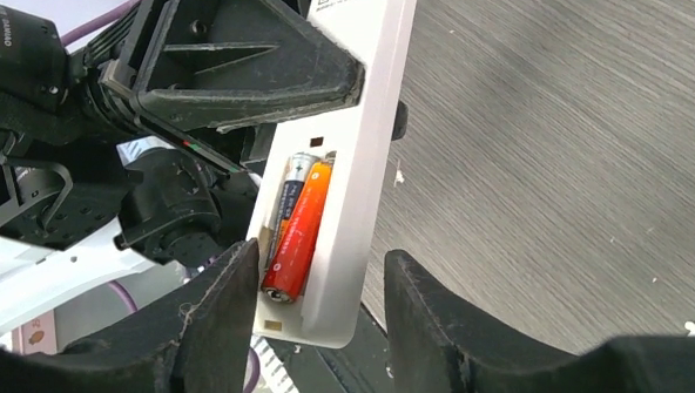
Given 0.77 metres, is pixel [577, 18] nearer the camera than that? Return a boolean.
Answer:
True
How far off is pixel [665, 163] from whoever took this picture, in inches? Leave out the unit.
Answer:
13.3
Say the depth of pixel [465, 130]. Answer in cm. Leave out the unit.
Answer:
40.9
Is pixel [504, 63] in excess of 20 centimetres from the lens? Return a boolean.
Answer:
True
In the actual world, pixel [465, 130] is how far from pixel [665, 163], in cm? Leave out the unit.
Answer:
13.8
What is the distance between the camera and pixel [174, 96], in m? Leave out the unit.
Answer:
0.174
